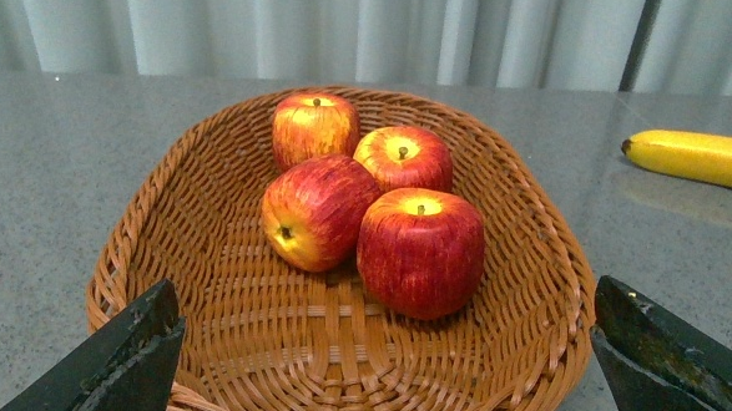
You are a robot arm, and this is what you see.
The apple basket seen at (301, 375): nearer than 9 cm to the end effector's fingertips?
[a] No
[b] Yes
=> [a] No
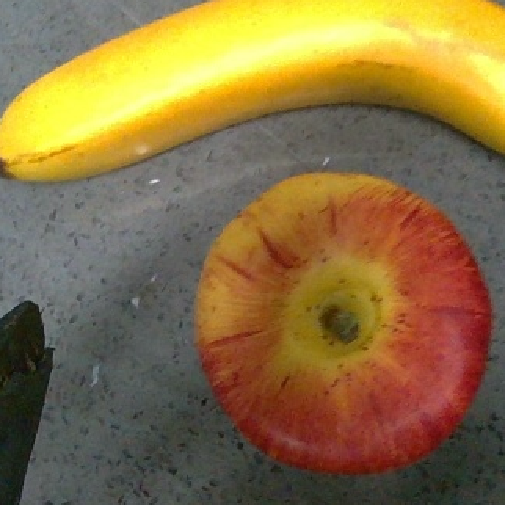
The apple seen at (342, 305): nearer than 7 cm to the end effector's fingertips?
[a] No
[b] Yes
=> [b] Yes
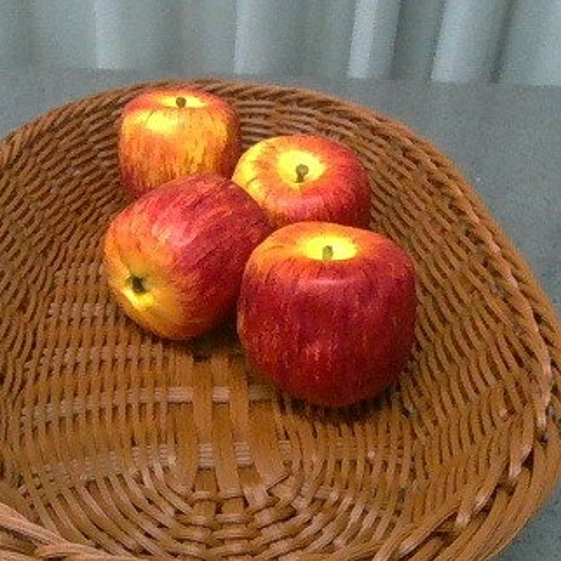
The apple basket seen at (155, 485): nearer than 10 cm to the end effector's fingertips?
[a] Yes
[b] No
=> [b] No
